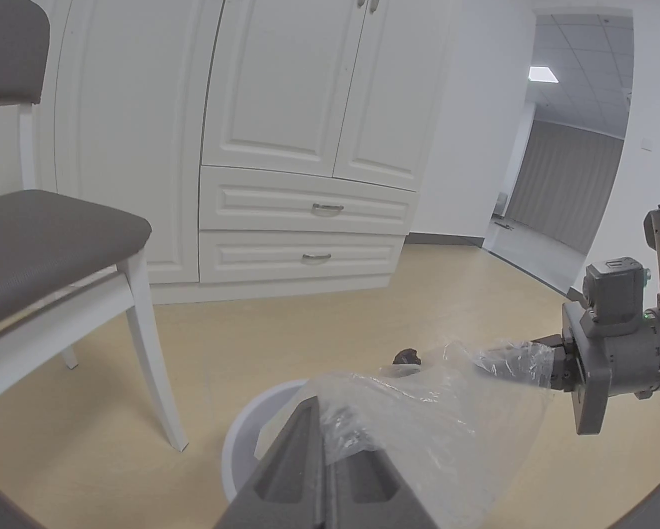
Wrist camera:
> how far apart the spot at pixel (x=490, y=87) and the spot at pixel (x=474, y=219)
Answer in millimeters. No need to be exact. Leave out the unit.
1118
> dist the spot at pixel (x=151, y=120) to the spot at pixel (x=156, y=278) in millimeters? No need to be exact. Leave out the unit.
449
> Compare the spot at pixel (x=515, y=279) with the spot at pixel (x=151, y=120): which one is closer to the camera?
spot at pixel (x=151, y=120)
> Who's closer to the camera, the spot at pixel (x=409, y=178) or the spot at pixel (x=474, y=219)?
spot at pixel (x=409, y=178)
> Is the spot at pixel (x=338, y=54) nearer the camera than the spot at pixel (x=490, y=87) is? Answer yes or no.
Yes
